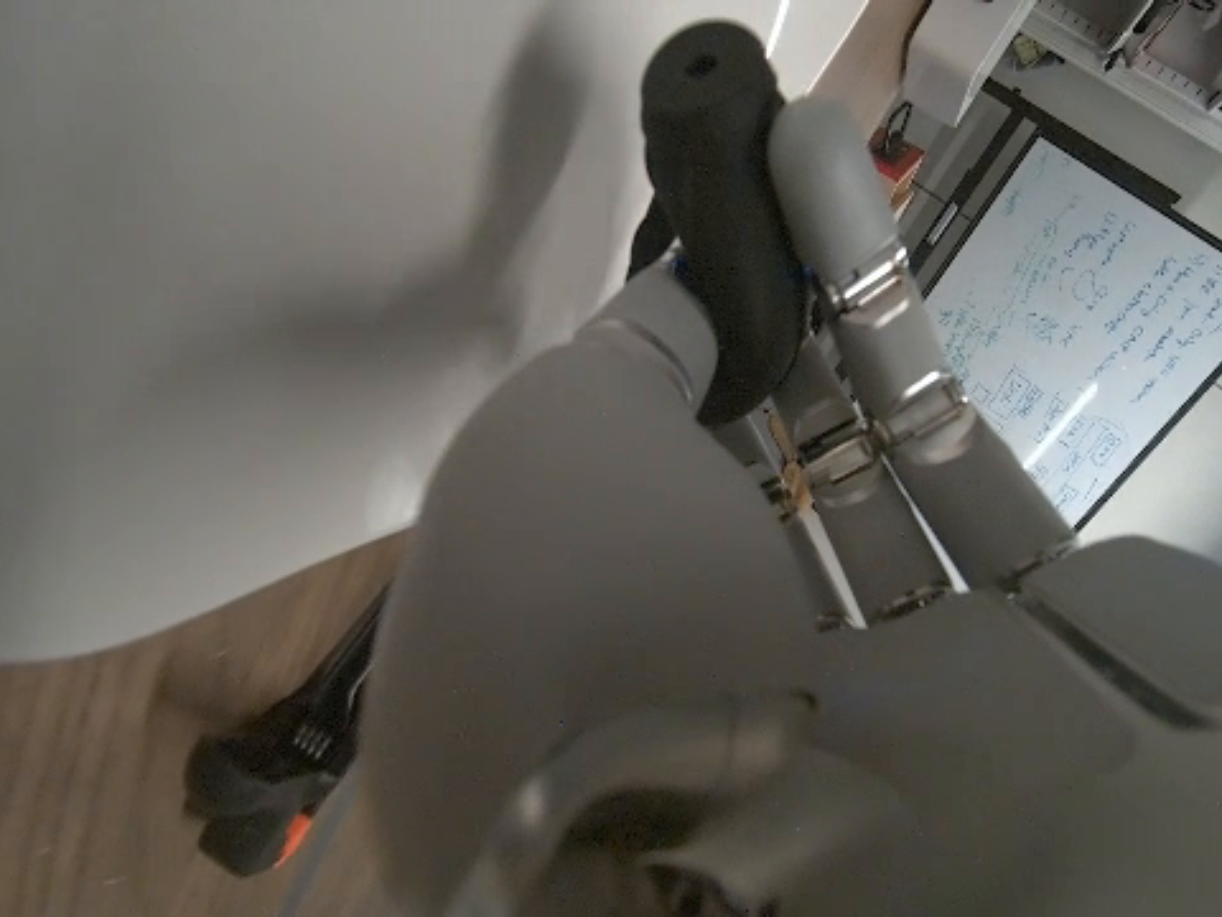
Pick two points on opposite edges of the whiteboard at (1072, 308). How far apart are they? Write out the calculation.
Actual span ≈ 75.8 cm
Opposite edges: (979, 224), (1183, 409)
Span in pixels = √((1183 − 979)² + (409 − 224)²) = 275 px
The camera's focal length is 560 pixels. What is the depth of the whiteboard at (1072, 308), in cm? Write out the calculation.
Depth = focal length × actual span ÷ span in pixels = 560 × 75.8 ÷ 275 = 154.4 cm
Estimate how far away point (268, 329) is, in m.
0.090
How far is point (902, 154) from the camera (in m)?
0.905
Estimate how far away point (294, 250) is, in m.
0.087
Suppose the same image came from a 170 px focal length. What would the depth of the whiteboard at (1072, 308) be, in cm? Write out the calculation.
Depth = focal length × actual span ÷ span in pixels = 170 × 75.8 ÷ 275 = 46.9 cm
